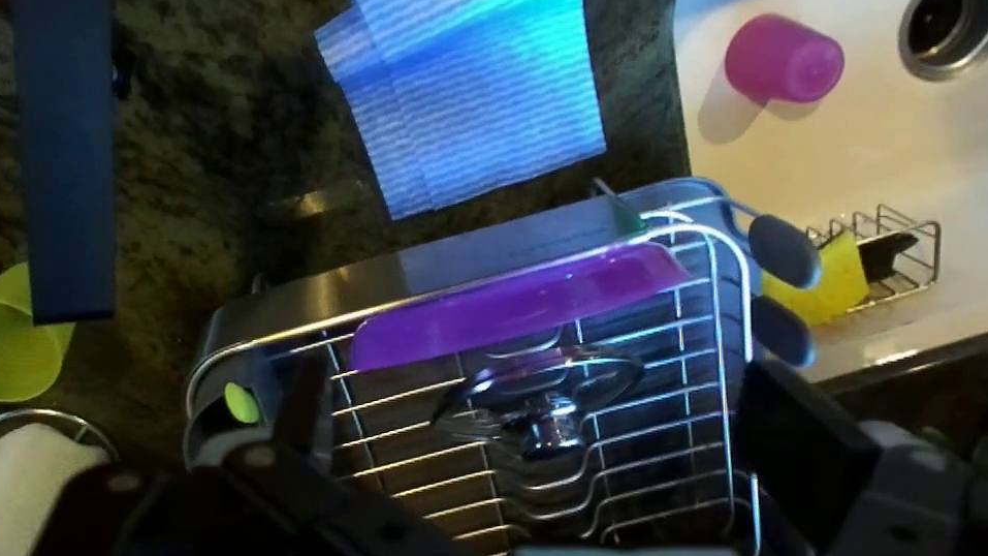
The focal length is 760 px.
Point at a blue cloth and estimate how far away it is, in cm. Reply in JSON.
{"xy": [476, 74], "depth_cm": 49.6}
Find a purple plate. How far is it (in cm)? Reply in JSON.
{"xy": [517, 308], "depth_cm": 32.8}
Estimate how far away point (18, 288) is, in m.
0.488
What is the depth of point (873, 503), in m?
0.097
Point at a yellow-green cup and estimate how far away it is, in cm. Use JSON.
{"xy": [1, 342], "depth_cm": 49.9}
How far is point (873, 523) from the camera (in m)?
0.093
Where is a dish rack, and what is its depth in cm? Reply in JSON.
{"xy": [579, 229], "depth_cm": 46.0}
